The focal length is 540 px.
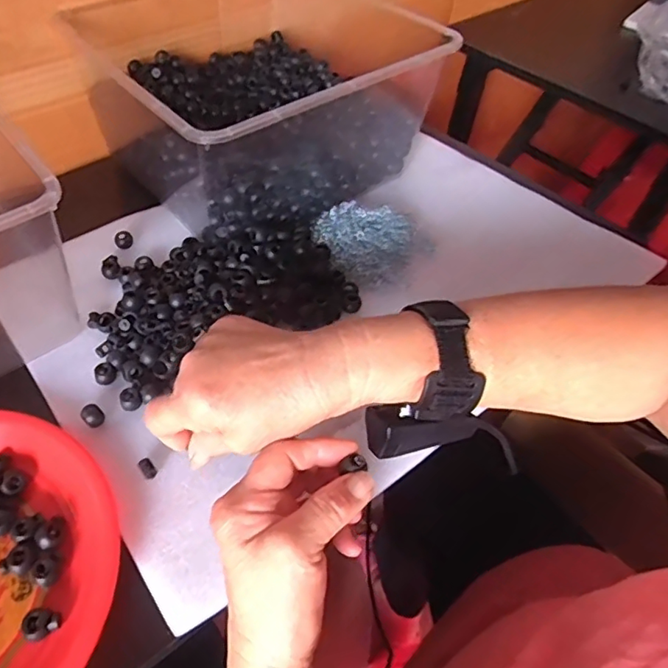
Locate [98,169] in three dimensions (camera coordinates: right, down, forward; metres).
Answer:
(-0.278, -0.193, 0.617)

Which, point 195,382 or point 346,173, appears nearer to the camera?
point 195,382

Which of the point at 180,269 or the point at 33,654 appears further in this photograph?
the point at 180,269

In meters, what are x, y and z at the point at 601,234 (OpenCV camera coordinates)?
(0.255, -0.096, 0.568)

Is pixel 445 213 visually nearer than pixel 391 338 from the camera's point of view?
No

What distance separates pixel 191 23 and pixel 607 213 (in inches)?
46.84

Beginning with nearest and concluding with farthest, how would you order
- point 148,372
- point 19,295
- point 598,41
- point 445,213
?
point 148,372 → point 19,295 → point 445,213 → point 598,41

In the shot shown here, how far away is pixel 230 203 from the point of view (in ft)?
1.530

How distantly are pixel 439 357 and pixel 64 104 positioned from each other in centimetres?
50.5

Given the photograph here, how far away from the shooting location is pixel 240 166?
482 mm

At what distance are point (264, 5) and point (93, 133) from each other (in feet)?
0.876

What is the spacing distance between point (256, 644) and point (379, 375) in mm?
154

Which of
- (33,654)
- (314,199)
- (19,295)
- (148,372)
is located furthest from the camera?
(314,199)

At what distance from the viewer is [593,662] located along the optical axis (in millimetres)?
276

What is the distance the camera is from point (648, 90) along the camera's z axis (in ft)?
2.628

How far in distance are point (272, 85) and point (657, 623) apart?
0.598 metres

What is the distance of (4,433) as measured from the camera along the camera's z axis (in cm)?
36.9

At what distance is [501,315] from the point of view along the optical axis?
33.5cm

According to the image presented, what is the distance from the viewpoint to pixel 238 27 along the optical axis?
0.678 metres

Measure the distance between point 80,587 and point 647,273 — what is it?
56.0cm

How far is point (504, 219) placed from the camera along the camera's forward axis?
2.054 ft

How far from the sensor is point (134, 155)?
54.2 centimetres

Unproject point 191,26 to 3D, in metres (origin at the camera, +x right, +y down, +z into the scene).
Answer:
(-0.171, -0.363, 0.639)
